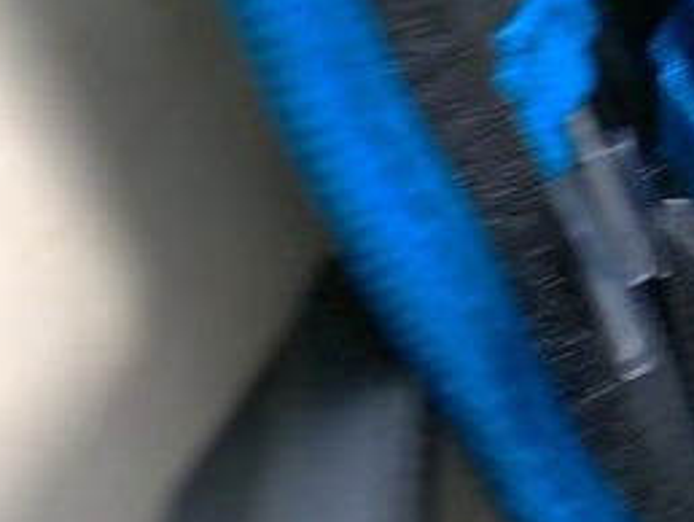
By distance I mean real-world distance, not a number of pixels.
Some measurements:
est. distance the point at <512, 14> to the point at <574, 278>: 3.0 cm.
deeper of the point at <407, 410> and the point at <582, 157>: The point at <582, 157>.
sensor-to-point at <523, 168> distance: 9.2 cm.
